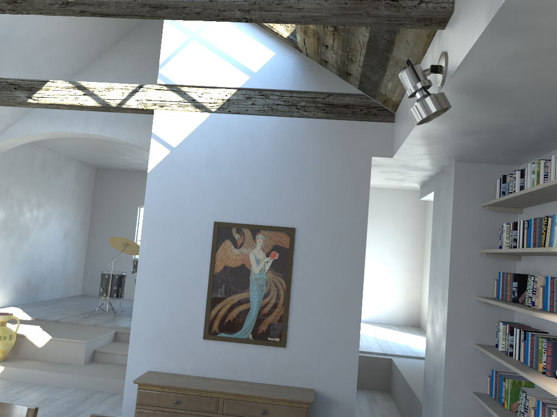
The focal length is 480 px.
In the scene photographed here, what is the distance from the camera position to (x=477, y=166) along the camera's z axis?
13.8 feet

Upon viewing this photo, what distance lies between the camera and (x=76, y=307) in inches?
358

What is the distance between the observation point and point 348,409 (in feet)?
13.4

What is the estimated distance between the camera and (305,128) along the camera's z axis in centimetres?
437

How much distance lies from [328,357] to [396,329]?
19.2 feet

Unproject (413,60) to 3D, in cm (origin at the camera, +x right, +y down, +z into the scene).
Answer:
(90, -99, 322)

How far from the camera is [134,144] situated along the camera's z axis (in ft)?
19.2

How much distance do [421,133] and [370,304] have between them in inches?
298

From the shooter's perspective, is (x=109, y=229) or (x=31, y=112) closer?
(x=31, y=112)

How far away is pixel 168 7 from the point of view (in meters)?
2.56

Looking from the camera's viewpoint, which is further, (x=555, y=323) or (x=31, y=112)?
(x=31, y=112)

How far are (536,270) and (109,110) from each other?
403cm

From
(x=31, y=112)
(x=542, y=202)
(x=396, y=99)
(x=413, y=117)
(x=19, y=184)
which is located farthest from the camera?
(x=19, y=184)

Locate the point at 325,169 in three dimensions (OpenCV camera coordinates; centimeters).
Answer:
(42, -35, 432)

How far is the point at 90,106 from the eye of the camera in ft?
15.2

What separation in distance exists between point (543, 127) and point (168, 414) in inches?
136

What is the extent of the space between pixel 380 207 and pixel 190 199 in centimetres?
691

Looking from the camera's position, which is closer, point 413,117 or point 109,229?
point 413,117

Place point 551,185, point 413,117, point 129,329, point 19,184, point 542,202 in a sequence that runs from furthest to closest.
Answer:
point 19,184 → point 129,329 → point 542,202 → point 551,185 → point 413,117

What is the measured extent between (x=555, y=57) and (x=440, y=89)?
59 centimetres

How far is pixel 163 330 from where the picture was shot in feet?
14.1

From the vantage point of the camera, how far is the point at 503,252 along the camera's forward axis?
3.55 metres

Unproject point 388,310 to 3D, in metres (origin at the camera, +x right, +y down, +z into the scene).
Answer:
(2.37, 2.21, 10.37)
